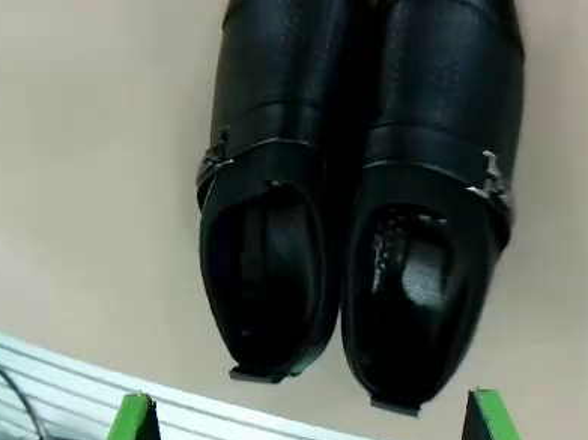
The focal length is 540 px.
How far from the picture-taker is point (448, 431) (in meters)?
0.338

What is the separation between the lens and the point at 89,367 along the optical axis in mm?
571

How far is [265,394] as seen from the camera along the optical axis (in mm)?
365

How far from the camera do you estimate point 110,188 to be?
0.362m

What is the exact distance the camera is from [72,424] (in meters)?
0.598

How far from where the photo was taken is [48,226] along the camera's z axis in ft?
1.251

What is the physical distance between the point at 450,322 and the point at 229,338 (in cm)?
10.4

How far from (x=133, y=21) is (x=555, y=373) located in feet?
1.175

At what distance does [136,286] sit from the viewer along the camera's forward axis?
14.66 inches

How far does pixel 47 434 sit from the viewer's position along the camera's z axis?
0.614 meters

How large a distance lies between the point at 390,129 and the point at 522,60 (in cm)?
10.5

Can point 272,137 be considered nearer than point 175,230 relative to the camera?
Yes

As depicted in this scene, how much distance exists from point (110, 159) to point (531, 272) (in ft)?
0.928

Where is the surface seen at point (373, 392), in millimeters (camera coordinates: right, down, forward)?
(37, 79, 240)

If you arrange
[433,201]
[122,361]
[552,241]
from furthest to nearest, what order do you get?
1. [122,361]
2. [552,241]
3. [433,201]

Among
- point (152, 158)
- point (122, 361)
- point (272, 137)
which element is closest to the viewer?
point (272, 137)

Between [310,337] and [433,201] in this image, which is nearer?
[433,201]

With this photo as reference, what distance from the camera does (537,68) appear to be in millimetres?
283

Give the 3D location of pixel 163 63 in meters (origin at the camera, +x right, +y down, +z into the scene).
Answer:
(-0.084, -0.102, 0.336)

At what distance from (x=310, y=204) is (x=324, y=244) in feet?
0.061

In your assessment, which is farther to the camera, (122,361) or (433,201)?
(122,361)

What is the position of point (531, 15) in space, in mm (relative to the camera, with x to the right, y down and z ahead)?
(135, -119, 278)

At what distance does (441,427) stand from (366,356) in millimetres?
143
